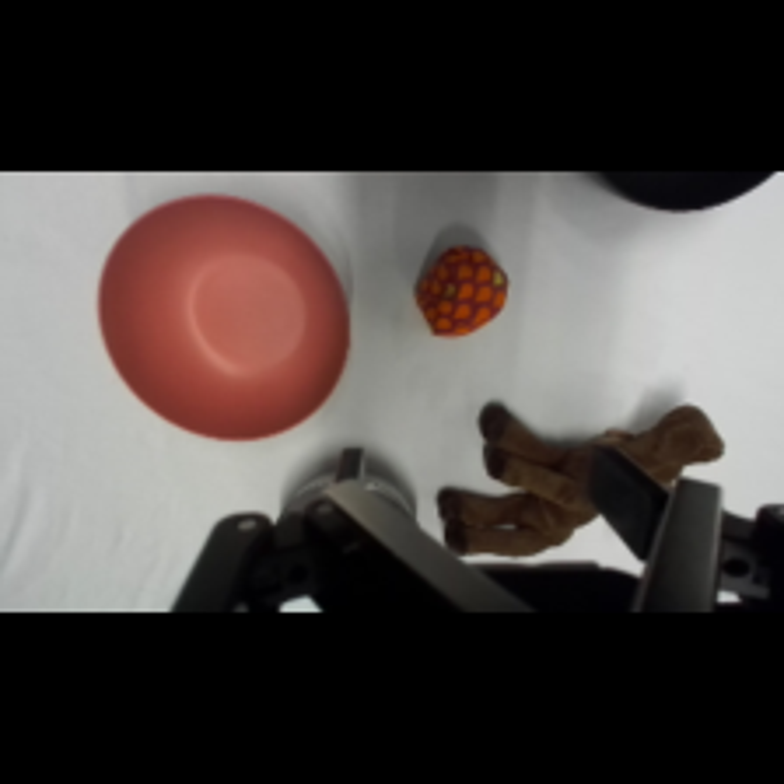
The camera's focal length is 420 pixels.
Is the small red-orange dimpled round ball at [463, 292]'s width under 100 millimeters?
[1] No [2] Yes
[2]

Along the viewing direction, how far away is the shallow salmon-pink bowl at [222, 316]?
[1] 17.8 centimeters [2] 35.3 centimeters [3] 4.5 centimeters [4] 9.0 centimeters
[2]

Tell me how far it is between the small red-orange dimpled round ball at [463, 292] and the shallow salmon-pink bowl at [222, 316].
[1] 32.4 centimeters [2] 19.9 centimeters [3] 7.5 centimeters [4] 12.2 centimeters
[2]

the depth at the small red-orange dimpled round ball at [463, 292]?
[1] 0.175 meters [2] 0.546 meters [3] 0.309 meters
[3]

